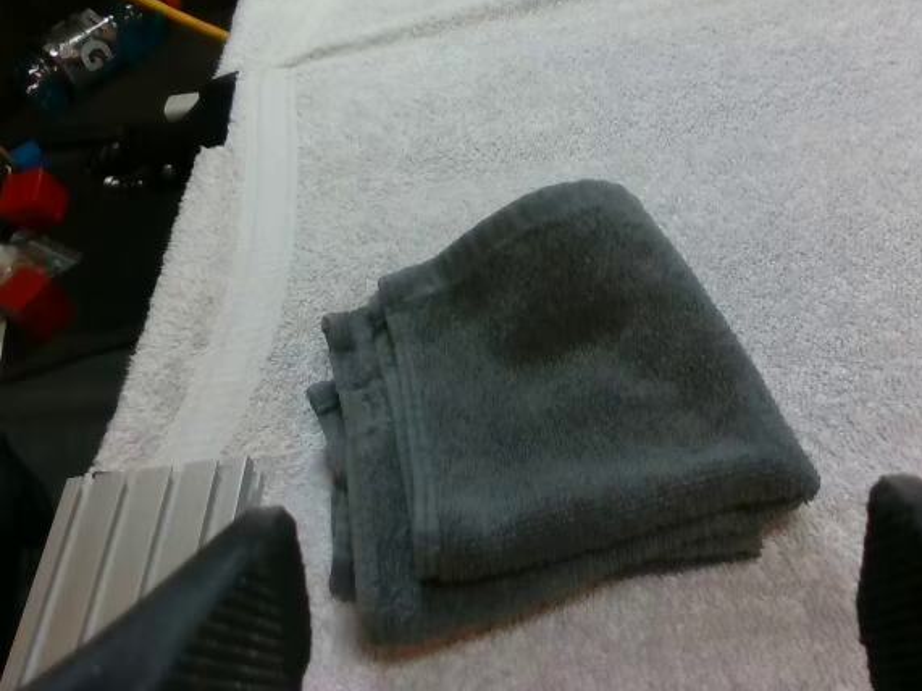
1. Tell me the width of the towel at (561, 425) in the real world.
A: 9.5 in B: 6.2 in C: 2.7 in D: 4.1 in
B
2. Distance of the towel at (561, 425) from the lens?
A: 13.0 in B: 27.9 in
A
